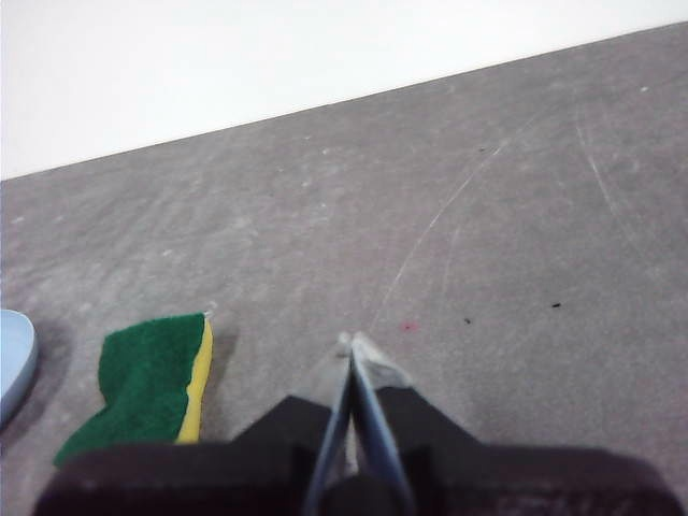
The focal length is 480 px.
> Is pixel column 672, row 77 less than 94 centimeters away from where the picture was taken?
yes
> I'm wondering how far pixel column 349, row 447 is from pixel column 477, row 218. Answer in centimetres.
27.2
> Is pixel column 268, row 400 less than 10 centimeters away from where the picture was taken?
no
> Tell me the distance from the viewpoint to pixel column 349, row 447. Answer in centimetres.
15.4
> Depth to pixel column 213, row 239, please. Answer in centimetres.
46.8
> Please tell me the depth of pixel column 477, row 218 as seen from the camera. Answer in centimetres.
38.9
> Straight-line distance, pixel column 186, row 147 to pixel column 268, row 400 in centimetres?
55.3
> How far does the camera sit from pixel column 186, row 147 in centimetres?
73.6
